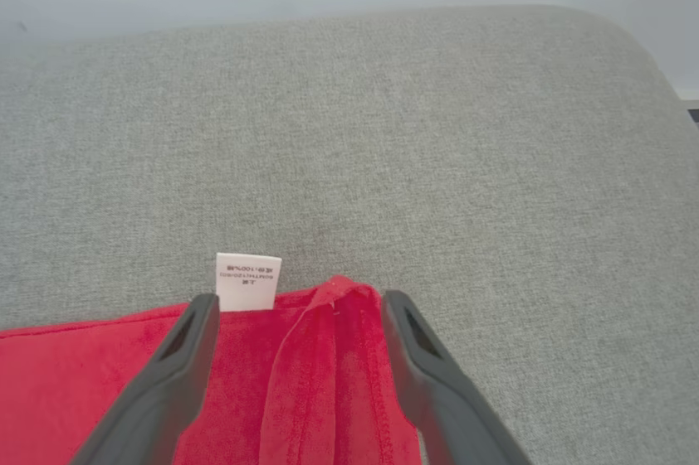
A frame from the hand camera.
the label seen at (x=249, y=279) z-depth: 0.172 metres
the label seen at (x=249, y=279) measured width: 0.026 metres
